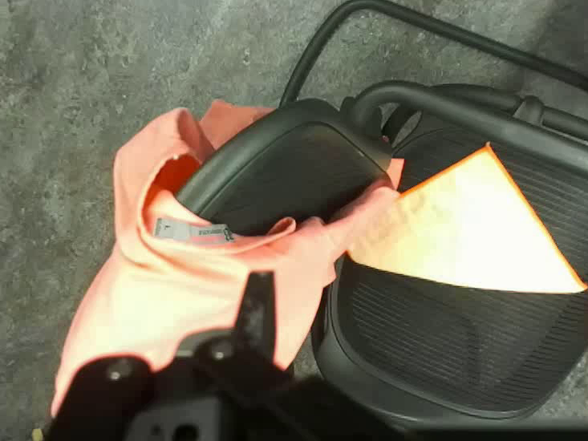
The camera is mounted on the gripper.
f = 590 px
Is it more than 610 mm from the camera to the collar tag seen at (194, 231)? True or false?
False.
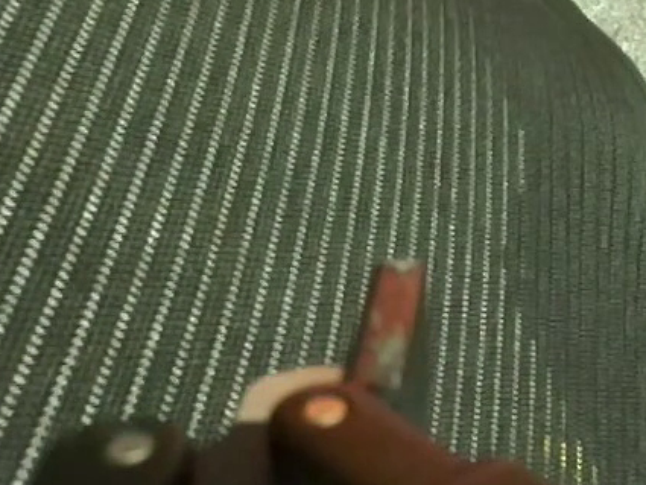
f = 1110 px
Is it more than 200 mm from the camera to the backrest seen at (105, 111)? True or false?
True.
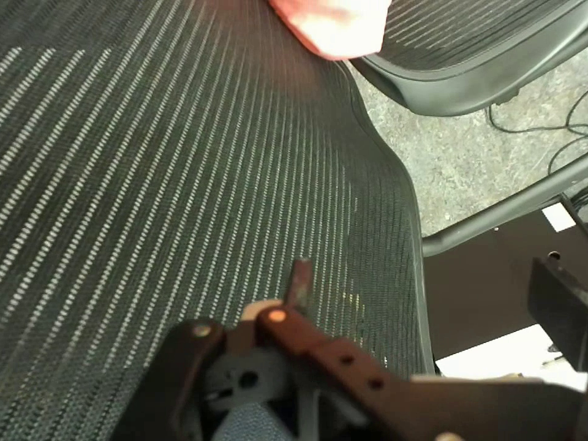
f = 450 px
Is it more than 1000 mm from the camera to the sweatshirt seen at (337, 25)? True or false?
False.
